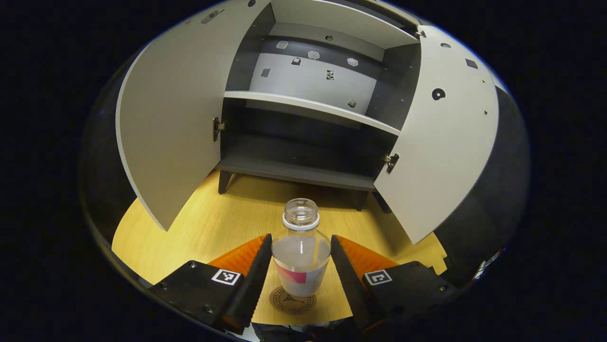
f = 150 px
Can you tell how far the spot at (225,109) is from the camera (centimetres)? The depth is 27.9 centimetres.
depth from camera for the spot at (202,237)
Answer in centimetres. It's about 26.1 centimetres away.
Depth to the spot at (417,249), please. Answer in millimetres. About 323 millimetres from the camera.
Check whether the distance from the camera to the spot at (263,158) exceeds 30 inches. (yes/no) no
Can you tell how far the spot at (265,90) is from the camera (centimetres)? That's 46.7 centimetres.
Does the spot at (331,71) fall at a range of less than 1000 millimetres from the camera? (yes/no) yes
